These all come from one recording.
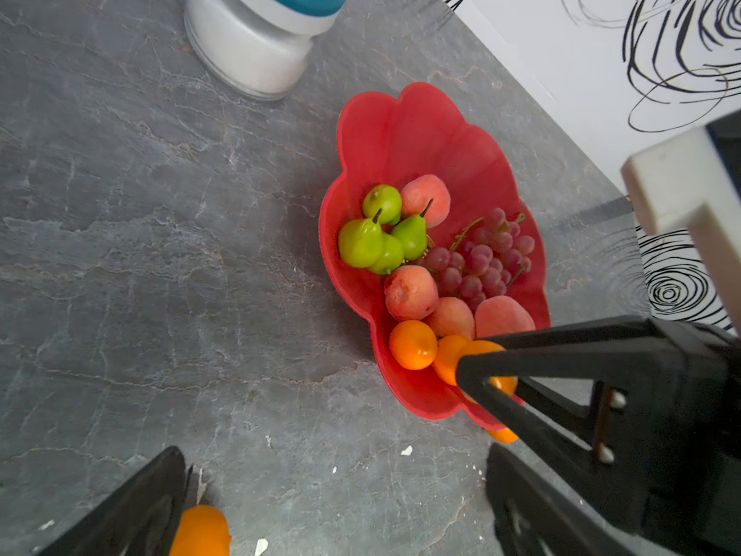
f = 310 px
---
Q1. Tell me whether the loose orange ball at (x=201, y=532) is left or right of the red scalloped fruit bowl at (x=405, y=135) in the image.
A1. left

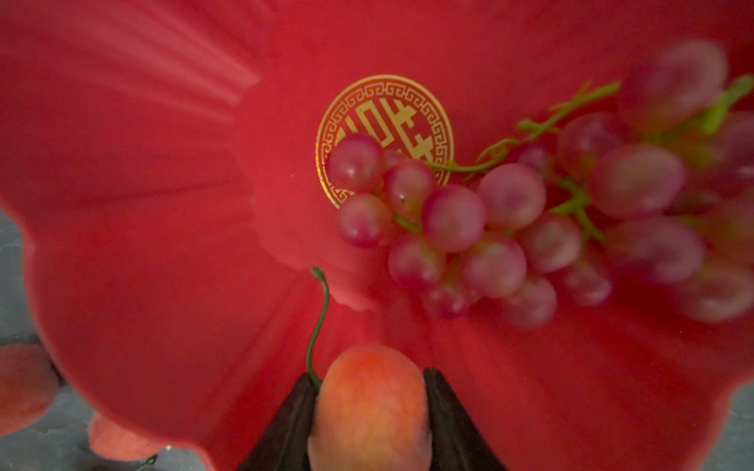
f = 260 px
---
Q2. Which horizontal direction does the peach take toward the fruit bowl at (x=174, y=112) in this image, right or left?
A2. left

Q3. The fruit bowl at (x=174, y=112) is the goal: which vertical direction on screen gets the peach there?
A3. up

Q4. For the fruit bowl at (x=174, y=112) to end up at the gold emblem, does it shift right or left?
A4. right

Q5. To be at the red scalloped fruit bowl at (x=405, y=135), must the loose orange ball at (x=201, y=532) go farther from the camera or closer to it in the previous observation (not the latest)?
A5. farther

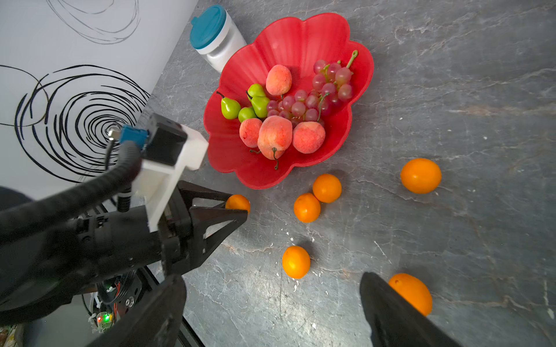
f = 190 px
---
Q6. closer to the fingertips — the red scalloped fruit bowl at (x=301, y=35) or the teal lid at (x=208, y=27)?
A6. red scalloped fruit bowl

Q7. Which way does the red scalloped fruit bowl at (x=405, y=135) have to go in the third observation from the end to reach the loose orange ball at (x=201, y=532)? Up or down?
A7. down

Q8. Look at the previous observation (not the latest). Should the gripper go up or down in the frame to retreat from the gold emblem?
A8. down

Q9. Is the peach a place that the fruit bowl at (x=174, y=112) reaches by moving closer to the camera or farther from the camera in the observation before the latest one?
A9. closer

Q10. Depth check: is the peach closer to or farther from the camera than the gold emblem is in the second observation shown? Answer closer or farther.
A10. closer

